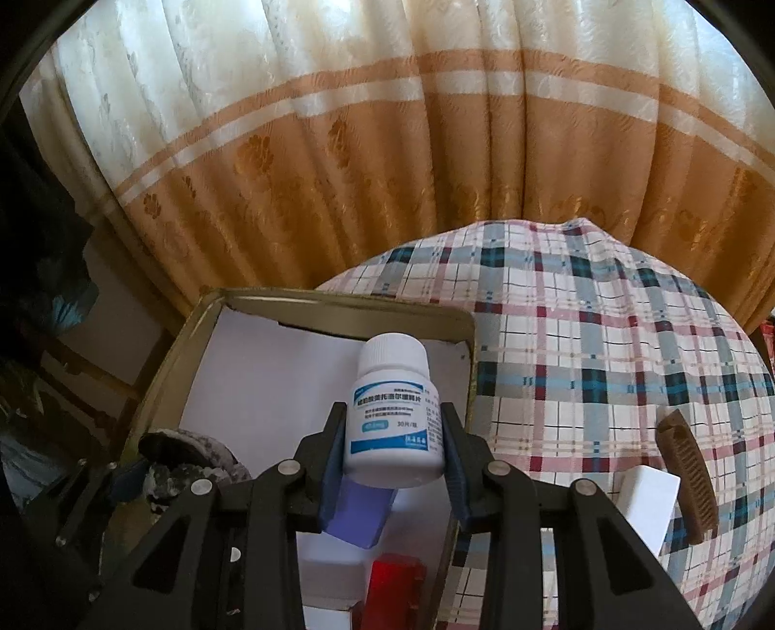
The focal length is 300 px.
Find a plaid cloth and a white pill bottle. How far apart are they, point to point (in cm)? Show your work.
Plaid cloth: at (596, 339), depth ≈ 17.8 cm
White pill bottle: at (394, 447), depth ≈ 8.4 cm
Offset in the image plane ≈ 15.0 cm
Depth offset = 17.8 − 8.4 = 9.4 cm
Straight-line distance = √(offset in the image plane² + depth offset²) = √(15.0² + 9.4²) = 17.7 cm
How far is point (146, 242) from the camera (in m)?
0.619
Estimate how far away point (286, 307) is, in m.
0.203
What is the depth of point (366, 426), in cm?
9.2
